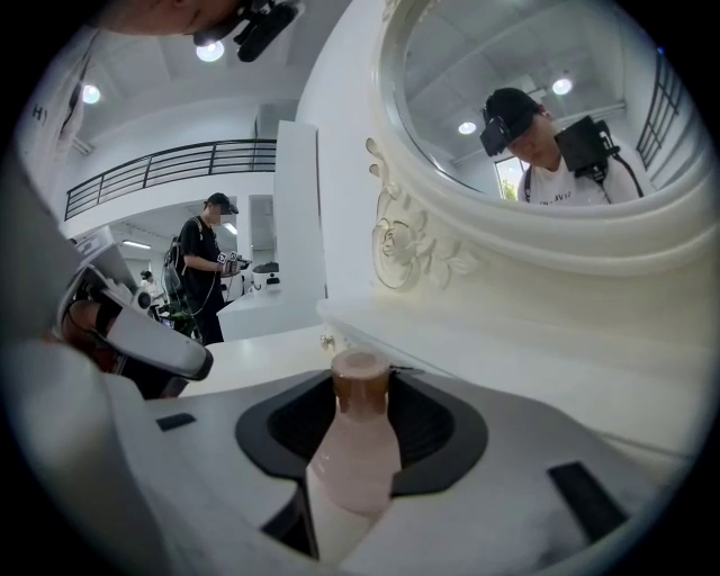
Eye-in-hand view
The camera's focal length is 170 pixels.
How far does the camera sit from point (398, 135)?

Approximately 21 centimeters.

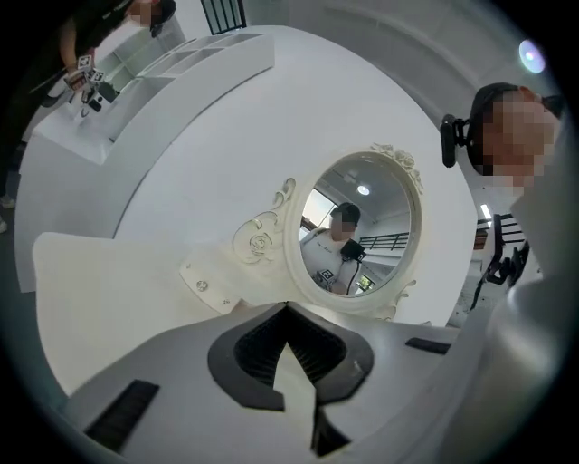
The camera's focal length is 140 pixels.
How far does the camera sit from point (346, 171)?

Approximately 47 centimeters.

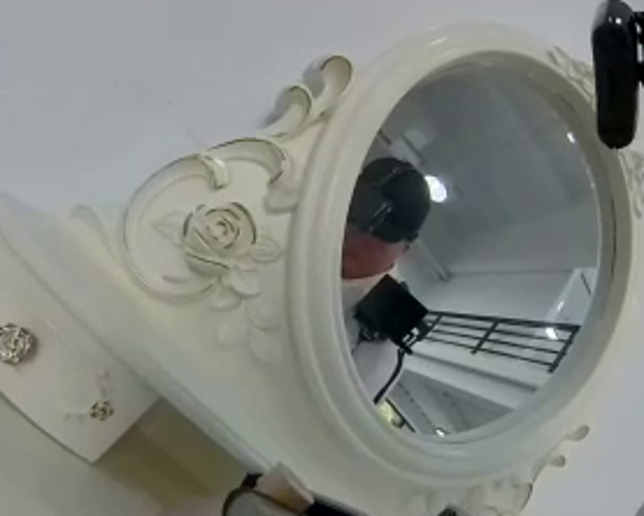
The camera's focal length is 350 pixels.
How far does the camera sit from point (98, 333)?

Approximately 17 centimeters.

